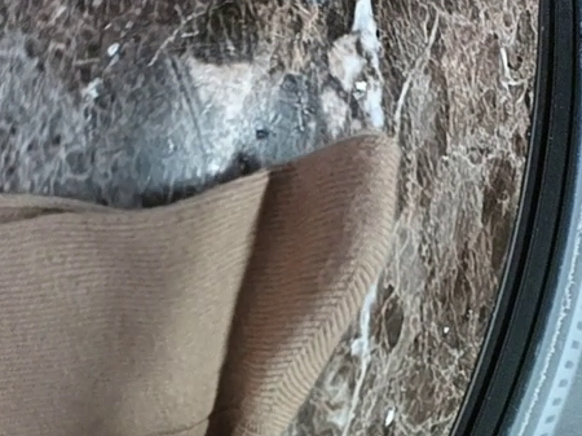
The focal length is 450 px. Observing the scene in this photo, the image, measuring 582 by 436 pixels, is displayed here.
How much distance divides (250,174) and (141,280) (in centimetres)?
3.3

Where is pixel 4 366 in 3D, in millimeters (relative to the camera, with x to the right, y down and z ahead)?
(-48, 25, 62)

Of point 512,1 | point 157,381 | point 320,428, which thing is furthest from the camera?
point 512,1

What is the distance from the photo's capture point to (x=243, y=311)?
0.286 ft

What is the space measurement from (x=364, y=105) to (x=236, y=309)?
0.197ft

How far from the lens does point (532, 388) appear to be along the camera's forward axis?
0.605ft

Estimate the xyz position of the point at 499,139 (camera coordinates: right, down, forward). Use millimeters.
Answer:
(77, -29, 149)

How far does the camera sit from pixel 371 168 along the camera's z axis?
0.285ft

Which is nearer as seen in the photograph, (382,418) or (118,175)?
(118,175)

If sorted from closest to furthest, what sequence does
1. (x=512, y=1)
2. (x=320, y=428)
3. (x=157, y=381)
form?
(x=157, y=381)
(x=320, y=428)
(x=512, y=1)

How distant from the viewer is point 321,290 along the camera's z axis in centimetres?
8.5

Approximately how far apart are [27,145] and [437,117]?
110 mm

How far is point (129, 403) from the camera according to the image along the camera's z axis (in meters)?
0.075

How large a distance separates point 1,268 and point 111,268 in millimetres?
19

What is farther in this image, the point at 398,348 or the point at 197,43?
the point at 398,348

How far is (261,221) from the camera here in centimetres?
9.0

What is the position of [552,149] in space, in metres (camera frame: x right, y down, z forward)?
(0.119, -0.031, 0.177)

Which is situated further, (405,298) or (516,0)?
(516,0)

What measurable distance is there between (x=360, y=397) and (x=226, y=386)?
5.0cm

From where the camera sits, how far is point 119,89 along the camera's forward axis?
7.7cm

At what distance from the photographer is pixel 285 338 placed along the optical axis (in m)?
0.085

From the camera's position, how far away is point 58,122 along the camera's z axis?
2.79 inches

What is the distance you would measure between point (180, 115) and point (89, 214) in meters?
0.027
